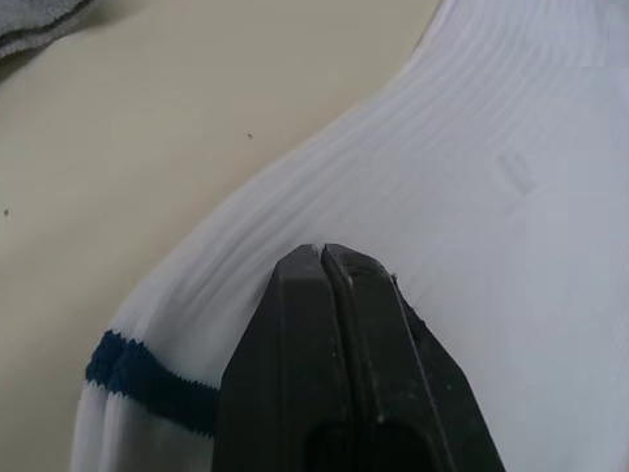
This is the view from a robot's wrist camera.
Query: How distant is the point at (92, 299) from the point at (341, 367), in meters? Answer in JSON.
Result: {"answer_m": 0.051}
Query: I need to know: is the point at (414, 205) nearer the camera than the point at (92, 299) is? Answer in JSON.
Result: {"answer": false}
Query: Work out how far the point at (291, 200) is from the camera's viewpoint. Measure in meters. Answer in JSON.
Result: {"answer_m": 0.103}
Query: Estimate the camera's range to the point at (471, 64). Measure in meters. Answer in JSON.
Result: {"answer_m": 0.140}
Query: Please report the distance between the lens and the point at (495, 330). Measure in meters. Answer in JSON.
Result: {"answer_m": 0.110}
